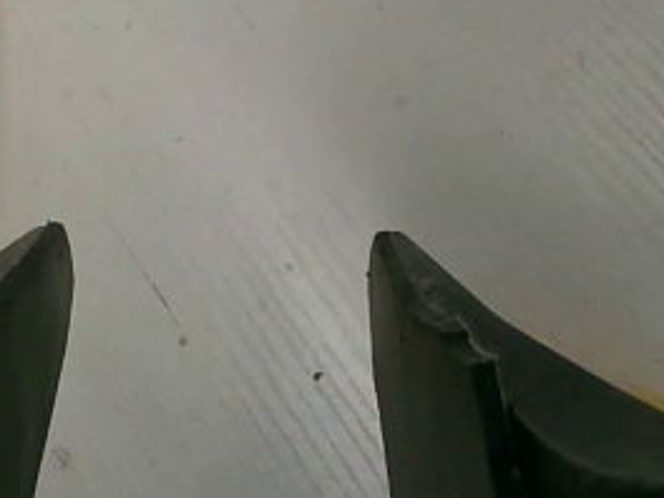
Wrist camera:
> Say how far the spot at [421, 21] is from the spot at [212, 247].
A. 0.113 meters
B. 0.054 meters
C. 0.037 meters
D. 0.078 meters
D
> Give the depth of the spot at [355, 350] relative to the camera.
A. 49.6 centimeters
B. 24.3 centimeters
B
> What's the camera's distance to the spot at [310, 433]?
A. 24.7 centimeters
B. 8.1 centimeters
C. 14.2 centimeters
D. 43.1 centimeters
A
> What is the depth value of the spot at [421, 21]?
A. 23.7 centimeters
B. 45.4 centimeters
A
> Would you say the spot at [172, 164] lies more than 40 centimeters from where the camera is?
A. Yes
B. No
B
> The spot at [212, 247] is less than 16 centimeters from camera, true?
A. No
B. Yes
A
